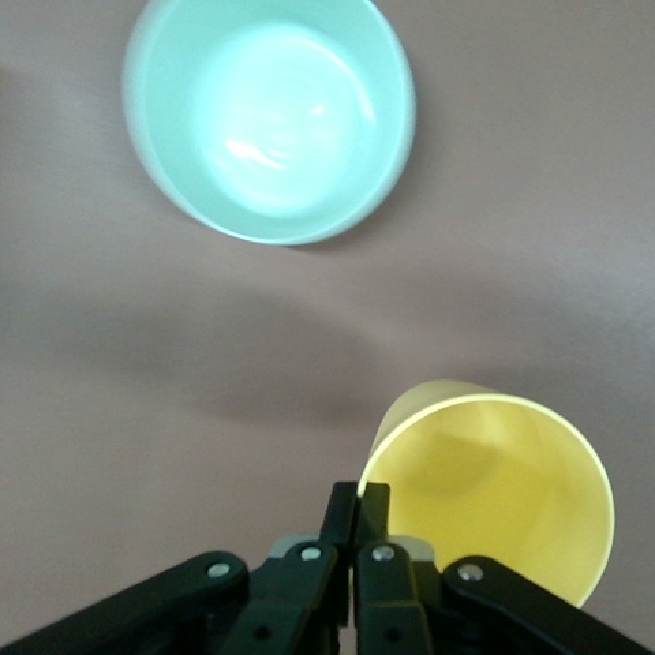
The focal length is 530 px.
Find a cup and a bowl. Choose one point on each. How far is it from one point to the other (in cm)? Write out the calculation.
Cup: at (490, 474), depth ≈ 23.5 cm
Bowl: at (269, 108), depth ≈ 26.9 cm
Difference in the image plane ≈ 20.7 cm
Depth difference = 26.9 - 23.5 = 3.4 cm
Distance = √(difference in the image plane² + depth difference²) = √(20.7² + 3.4²) = 21.0 cm
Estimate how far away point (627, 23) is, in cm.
27.6
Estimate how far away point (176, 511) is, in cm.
30.8
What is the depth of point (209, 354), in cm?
29.2
